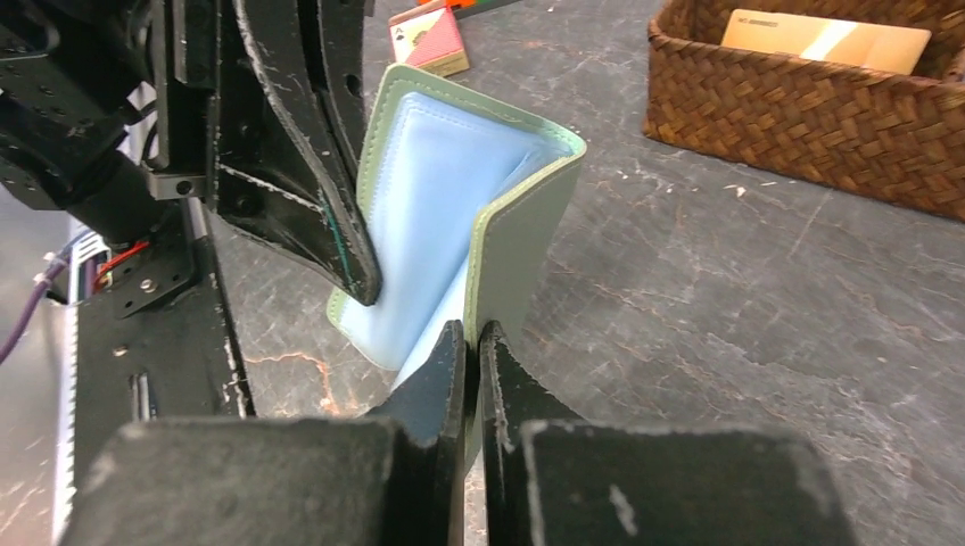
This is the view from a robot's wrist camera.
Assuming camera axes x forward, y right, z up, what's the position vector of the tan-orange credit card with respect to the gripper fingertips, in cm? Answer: 14.8, 23.5, 15.7
